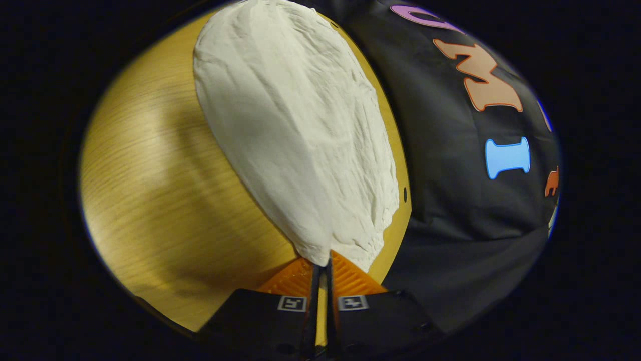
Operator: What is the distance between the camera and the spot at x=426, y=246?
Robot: Approx. 63.2 cm
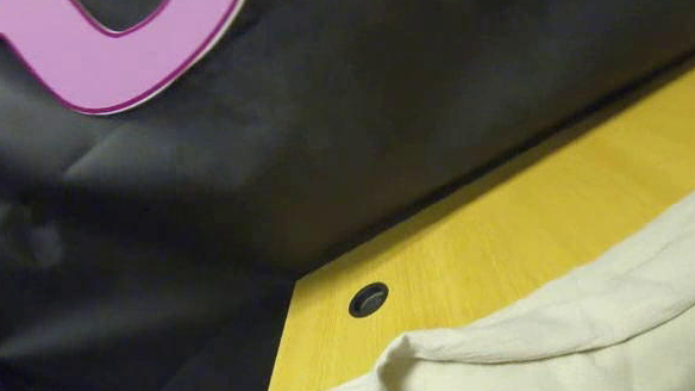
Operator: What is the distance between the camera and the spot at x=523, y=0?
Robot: Approx. 32.0 cm
